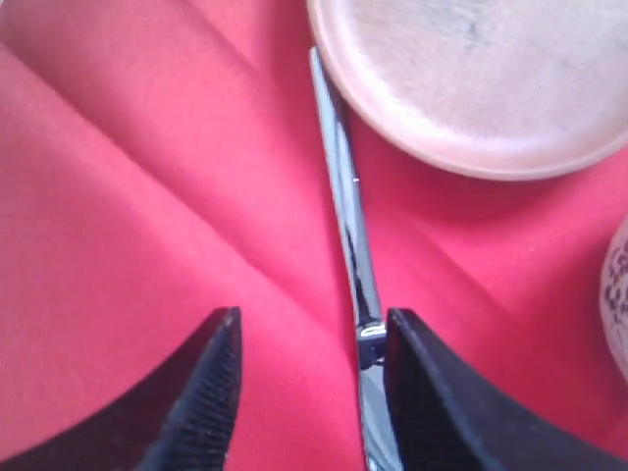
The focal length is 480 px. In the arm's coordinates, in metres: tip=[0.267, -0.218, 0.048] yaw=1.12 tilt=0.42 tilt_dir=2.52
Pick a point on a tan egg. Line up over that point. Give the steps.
Tan egg: at (613, 288)
Spot straight below the gripper: (303, 307)
Offset right in the image: about 0.099 m
Offset up in the image: about 0.010 m
Image right, in the arm's axes = (cos(yaw), sin(yaw)) = (cos(1.12), sin(1.12)) = (0.436, 0.900)
Image up, in the arm's axes = (-sin(yaw), cos(yaw)) = (-0.900, 0.436)
Move = offset right * image right + offset up * image up = 0.099 * (0.436, 0.900) + 0.010 * (-0.900, 0.436) = (0.034, 0.093) m
New position = tip + move = (0.267, -0.218) + (0.034, 0.093) = (0.301, -0.125) m
Distance to move = sqrt(0.034^2 + 0.093^2) = 0.099 m
Lined up before the move (within 0.02 m)? 0.099 >= 0.02, so no
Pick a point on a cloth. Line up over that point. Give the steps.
Cloth: at (167, 195)
Spot straight below the gripper: (303, 307)
Offset right in the image: about -0.051 m
Offset up in the image: about 0.042 m
Image right, in the arm's axes = (cos(yaw), sin(yaw)) = (cos(1.12), sin(1.12)) = (0.436, 0.900)
Image up, in the arm's axes = (-sin(yaw), cos(yaw)) = (-0.900, 0.436)
Move = offset right * image right + offset up * image up = -0.051 * (0.436, 0.900) + 0.042 * (-0.900, 0.436) = (-0.060, -0.028) m
New position = tip + move = (0.267, -0.218) + (-0.060, -0.028) = (0.207, -0.246) m
Distance to move = sqrt((-0.060)^2 + (-0.028)^2) = 0.066 m
Lined up before the move (within 0.02 m)? 0.066 >= 0.02, so no
